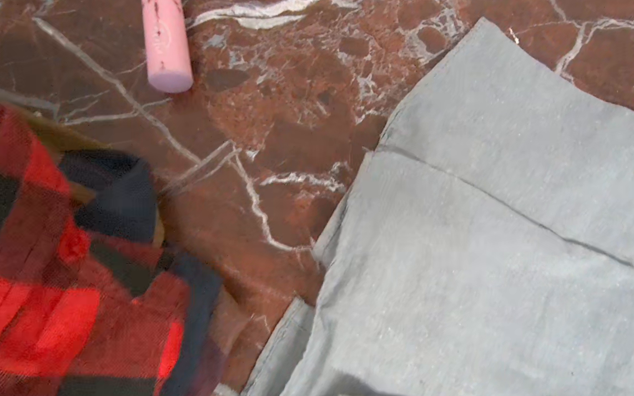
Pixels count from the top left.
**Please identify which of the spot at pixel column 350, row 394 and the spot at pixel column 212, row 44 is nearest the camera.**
spot at pixel column 350, row 394

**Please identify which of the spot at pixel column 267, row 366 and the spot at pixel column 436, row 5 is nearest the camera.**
spot at pixel column 267, row 366

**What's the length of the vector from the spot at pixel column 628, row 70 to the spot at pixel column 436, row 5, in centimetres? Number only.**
14.4

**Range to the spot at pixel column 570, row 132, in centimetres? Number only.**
25.1

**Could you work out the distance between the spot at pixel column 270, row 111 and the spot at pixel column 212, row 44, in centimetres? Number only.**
5.8

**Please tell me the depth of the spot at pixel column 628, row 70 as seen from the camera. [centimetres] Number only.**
26.4

